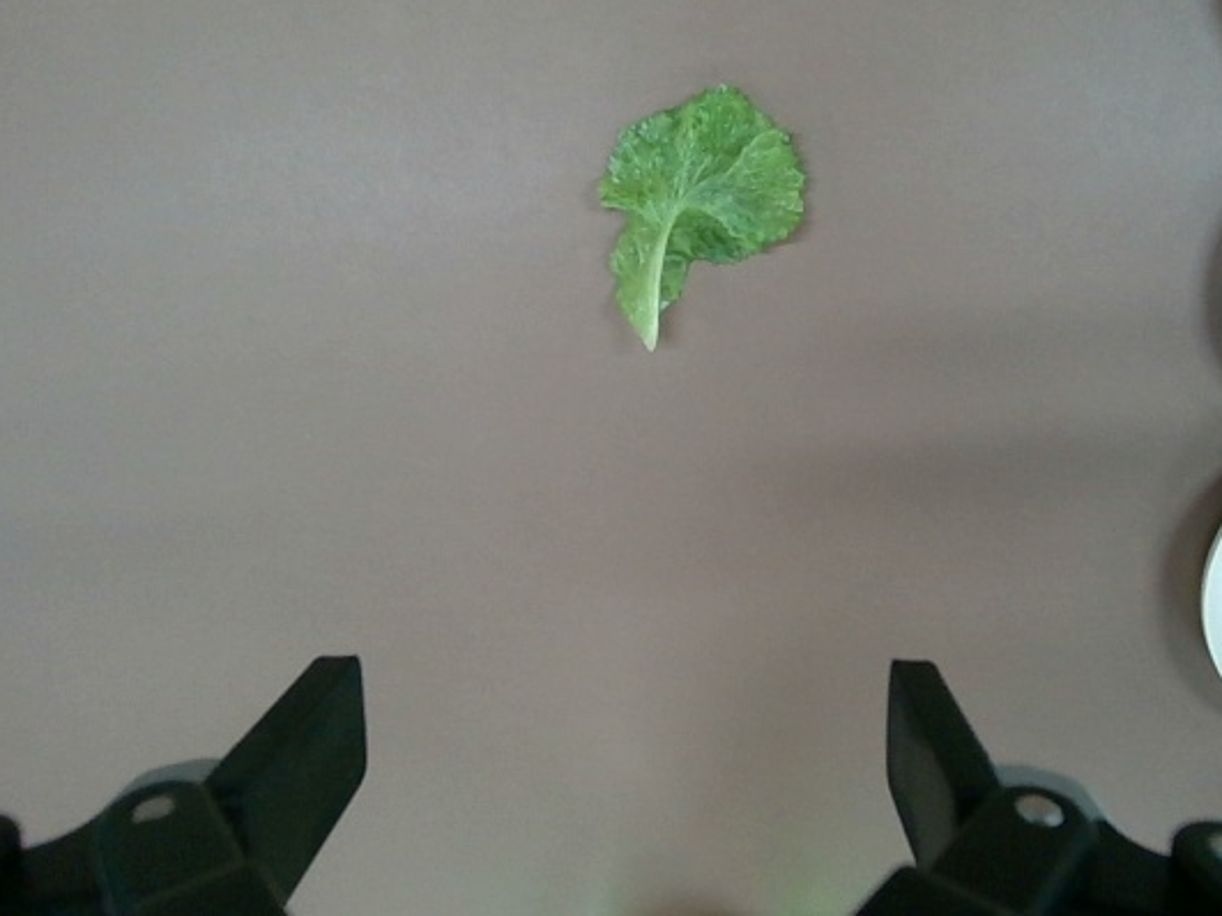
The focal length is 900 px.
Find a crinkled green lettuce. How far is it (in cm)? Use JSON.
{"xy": [703, 178], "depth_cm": 57.9}
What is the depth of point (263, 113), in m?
0.593
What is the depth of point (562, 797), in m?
0.665
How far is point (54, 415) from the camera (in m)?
0.628
